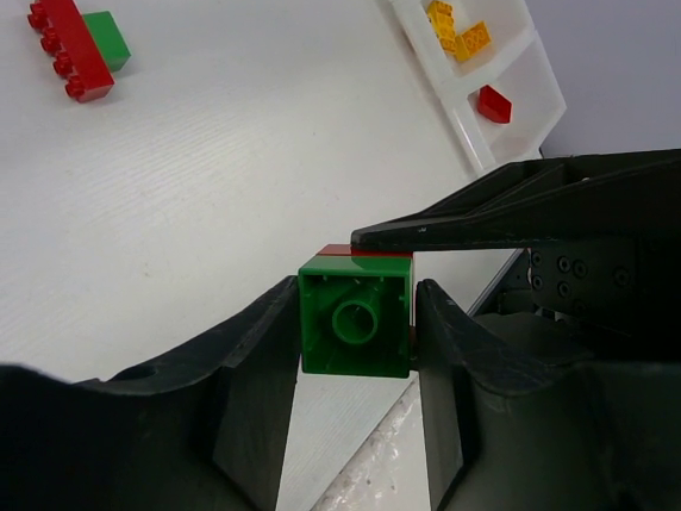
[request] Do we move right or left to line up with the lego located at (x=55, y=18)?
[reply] left
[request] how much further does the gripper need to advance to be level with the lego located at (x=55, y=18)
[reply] 20.9 cm
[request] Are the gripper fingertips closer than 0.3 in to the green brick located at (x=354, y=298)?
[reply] no
